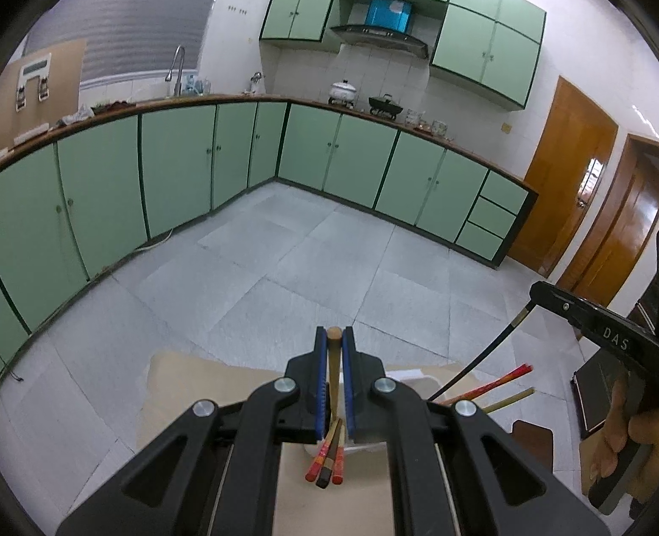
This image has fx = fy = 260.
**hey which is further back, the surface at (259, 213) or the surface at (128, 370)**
the surface at (259, 213)

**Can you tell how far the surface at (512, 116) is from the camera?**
1.62 m

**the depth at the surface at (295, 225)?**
1.73 m

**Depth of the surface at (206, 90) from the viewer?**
1.49 m

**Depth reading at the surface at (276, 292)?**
1.21 m

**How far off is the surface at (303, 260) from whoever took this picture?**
1.46 m

